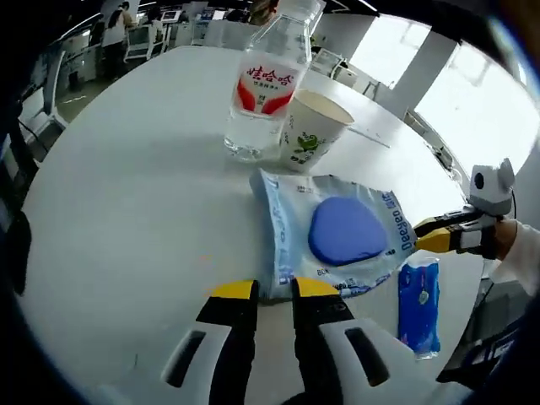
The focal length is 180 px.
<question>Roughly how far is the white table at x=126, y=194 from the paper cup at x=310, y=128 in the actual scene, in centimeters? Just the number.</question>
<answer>18.6</answer>
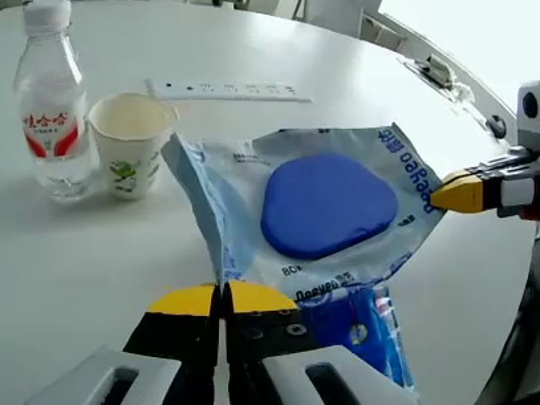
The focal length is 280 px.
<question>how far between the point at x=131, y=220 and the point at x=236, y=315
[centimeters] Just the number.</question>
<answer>18.2</answer>
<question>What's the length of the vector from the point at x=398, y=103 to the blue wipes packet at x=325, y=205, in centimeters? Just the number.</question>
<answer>68.1</answer>
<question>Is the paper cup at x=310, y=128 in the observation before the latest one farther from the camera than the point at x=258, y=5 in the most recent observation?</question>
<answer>no</answer>
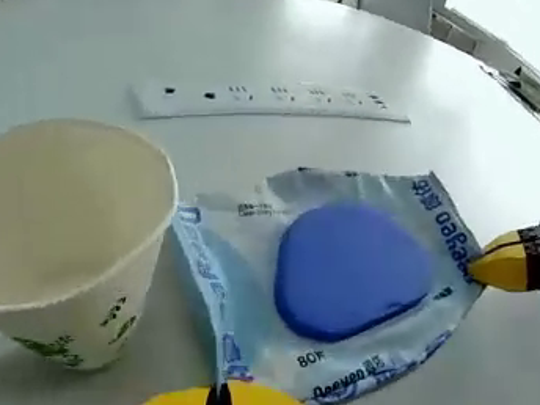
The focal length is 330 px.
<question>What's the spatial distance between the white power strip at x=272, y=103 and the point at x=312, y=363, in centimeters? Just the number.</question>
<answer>22.0</answer>
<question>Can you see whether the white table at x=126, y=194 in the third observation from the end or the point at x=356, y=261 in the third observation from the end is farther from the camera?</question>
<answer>point at x=356, y=261 in the third observation from the end</answer>
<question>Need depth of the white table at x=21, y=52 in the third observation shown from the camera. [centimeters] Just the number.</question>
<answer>27.2</answer>
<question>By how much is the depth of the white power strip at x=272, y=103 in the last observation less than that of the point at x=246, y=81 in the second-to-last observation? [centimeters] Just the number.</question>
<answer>17.9</answer>
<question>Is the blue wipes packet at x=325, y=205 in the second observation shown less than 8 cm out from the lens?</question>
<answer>no</answer>
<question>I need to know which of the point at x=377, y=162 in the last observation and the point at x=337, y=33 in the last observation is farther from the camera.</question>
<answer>point at x=337, y=33 in the last observation</answer>
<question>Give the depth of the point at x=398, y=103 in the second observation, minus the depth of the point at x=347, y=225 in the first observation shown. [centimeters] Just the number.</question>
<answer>53.1</answer>
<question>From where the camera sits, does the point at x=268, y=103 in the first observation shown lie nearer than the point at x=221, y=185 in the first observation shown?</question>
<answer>yes</answer>
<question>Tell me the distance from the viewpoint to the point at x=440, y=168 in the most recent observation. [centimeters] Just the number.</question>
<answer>30.1</answer>
